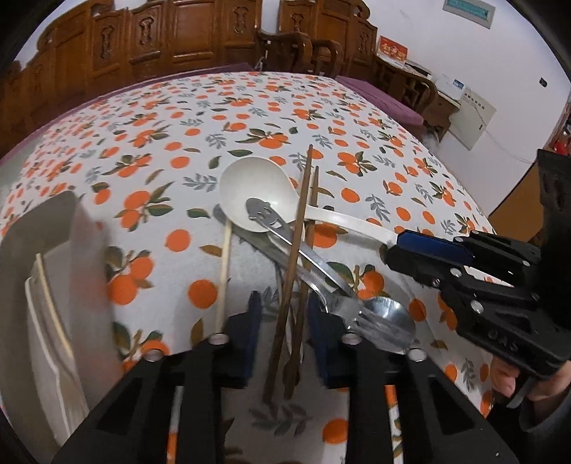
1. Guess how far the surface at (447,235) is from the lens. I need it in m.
0.223
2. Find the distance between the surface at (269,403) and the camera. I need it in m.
0.109
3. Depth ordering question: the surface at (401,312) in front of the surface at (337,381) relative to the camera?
Nope.
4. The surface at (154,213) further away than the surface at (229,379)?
Yep.
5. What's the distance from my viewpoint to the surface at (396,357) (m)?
0.070
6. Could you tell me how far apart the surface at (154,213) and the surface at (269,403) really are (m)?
0.174
